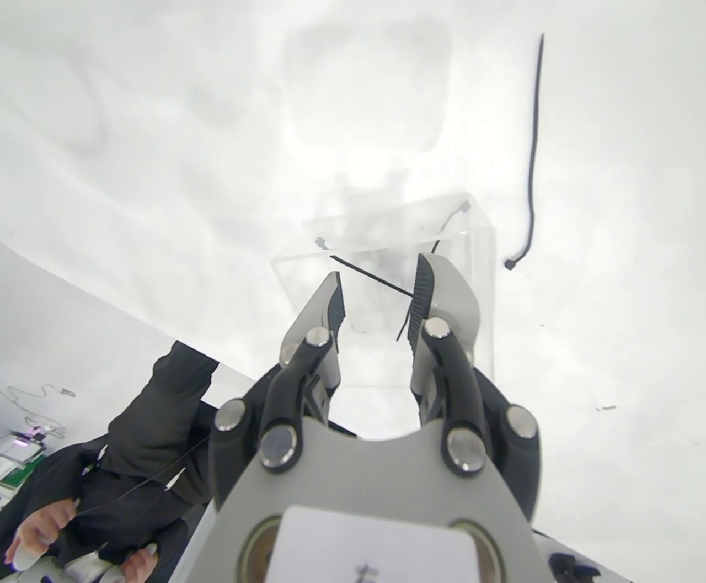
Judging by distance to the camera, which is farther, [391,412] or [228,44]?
[391,412]

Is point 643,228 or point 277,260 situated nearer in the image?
point 643,228

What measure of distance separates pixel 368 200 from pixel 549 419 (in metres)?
0.223

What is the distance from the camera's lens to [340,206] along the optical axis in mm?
133

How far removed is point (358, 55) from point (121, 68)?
0.115m

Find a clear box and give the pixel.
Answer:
[482,297]

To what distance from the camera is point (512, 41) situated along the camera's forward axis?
90mm

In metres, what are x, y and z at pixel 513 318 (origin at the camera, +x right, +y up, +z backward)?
(0.086, -0.028, -0.152)

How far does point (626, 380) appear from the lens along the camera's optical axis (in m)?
0.162

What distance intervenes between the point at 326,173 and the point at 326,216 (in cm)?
2.3

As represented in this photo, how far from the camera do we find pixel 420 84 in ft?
0.329

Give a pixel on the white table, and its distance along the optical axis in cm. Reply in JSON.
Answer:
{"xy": [166, 137], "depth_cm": 12.9}

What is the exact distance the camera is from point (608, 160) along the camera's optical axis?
0.339 feet

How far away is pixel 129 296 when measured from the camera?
20.4 cm

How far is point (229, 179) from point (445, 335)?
137mm

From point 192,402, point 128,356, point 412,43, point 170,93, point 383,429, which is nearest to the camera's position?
point 412,43

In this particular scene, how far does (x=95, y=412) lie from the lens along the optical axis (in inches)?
81.86

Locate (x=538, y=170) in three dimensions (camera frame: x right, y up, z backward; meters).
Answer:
(0.073, 0.045, -0.109)

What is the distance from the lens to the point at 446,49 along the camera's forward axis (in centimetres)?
9.4
